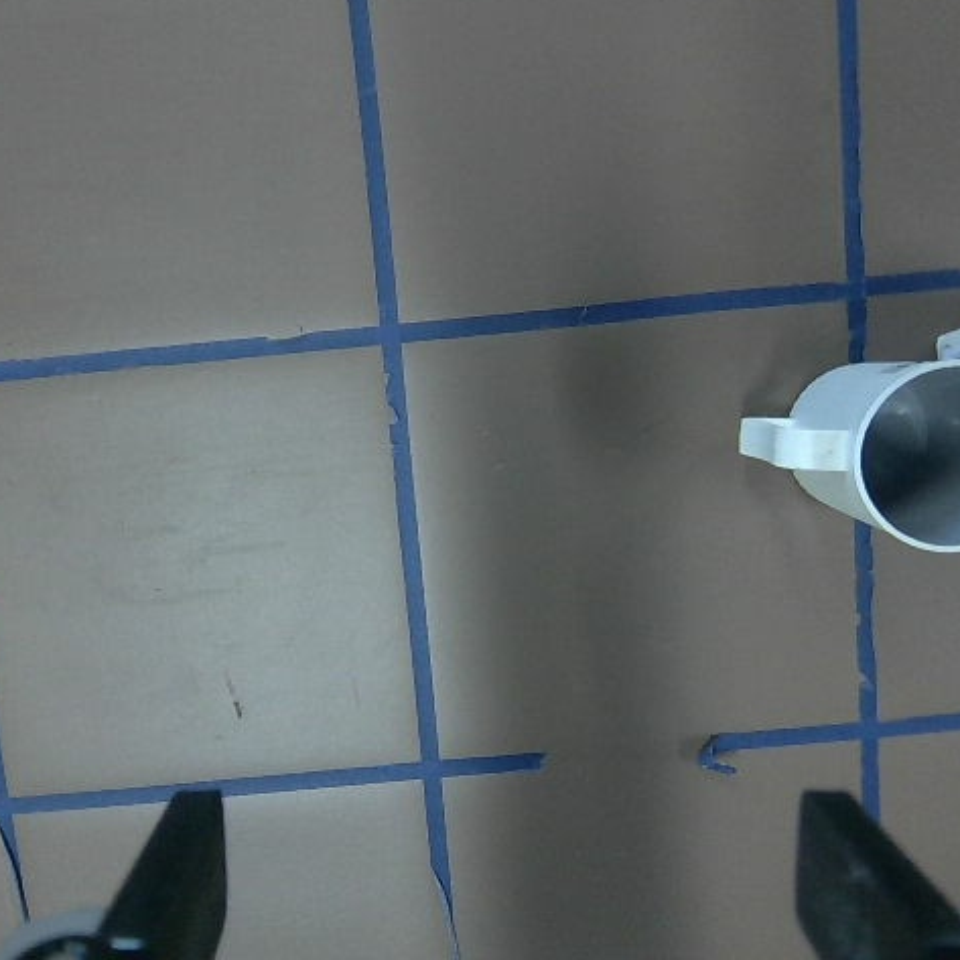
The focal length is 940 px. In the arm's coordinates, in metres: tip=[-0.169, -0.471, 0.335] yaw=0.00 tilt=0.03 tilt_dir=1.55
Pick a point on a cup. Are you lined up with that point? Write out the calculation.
Cup: at (934, 451)
Where the gripper would land: (460, 528)
Offset right in the image ≈ 0.243 m
Offset up in the image ≈ 0.037 m
Image right, in the arm's axes = (cos(yaw), sin(yaw)) = (cos(0.00), sin(0.00)) = (1.000, 0.000)
Image up, in the arm's axes = (-sin(yaw), cos(yaw)) = (0.000, 1.000)
Move = offset right · image right + offset up · image up = 0.243 · (1.000, 0.000) + 0.037 · (0.000, 1.000) = (0.243, 0.037) m
Goal = tip + move = (-0.169, -0.471) + (0.243, 0.037) = (0.074, -0.434) m
Length of the move = √(0.243² + 0.037²) = 0.246 m
Lined up (within 0.02 m)? 0.246 ≥ 0.02, so no
